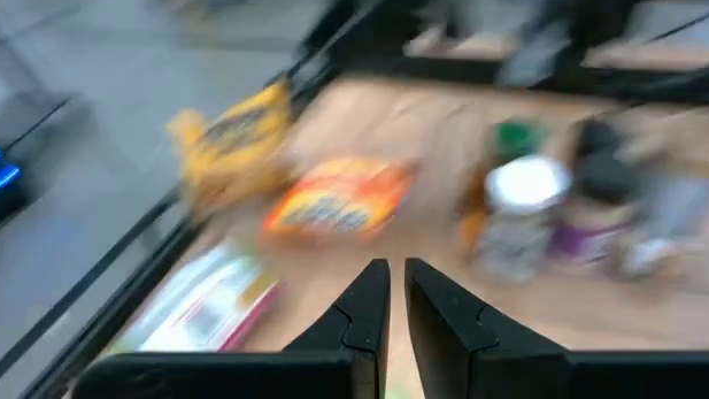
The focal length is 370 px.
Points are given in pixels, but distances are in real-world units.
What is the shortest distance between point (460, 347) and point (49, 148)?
2.89 meters

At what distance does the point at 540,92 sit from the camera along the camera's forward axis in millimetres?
528

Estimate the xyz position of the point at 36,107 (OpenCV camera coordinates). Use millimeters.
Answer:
(-2017, -582, 2361)

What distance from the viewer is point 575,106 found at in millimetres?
499

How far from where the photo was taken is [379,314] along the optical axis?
0.07 m

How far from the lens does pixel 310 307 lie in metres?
0.35

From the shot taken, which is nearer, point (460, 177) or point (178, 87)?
point (460, 177)

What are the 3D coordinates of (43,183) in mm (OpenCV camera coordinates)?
(-1696, -87, 2022)

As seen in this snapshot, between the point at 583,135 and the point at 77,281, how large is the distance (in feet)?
6.06

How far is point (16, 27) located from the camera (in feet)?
12.09

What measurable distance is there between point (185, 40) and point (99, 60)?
708 mm

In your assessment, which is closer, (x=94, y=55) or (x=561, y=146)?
(x=561, y=146)

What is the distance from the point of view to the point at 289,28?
300.7 cm

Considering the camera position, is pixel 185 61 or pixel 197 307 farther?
pixel 185 61

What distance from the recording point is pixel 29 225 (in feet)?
5.91

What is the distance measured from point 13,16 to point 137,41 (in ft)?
5.72

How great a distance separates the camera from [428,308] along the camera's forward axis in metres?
0.08

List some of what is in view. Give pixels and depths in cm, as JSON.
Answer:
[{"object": "yellow packet", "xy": [232, 140], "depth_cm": 39.0}, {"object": "white-capped jar", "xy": [524, 213], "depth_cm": 27.1}, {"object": "orange packet", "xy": [336, 198], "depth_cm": 36.2}]
